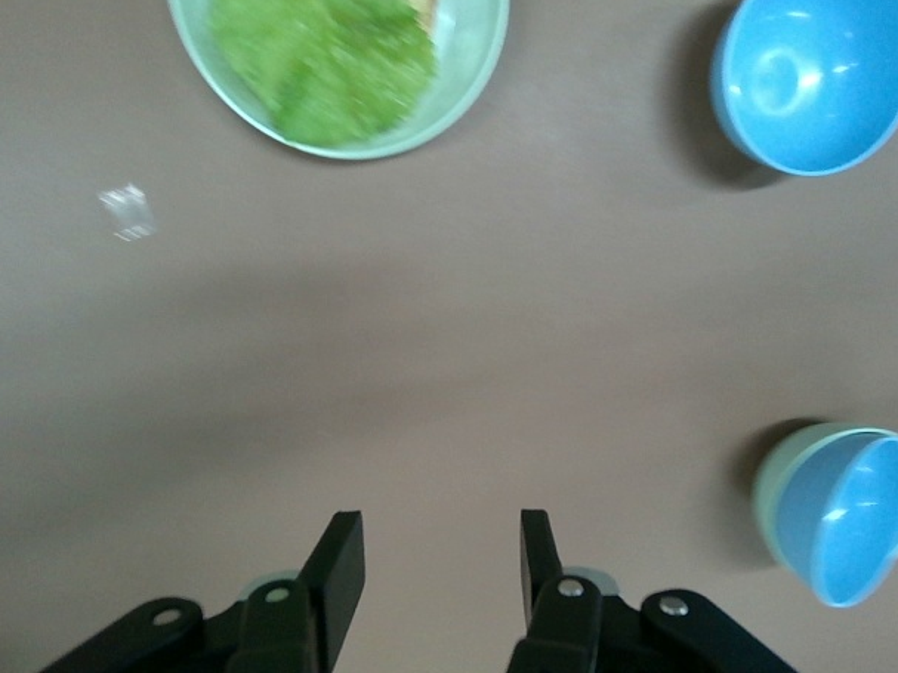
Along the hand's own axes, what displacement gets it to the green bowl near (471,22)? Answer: 5 millimeters to the right, then 239 millimeters up, then 228 millimeters forward
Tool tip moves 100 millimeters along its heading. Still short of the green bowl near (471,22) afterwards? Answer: yes
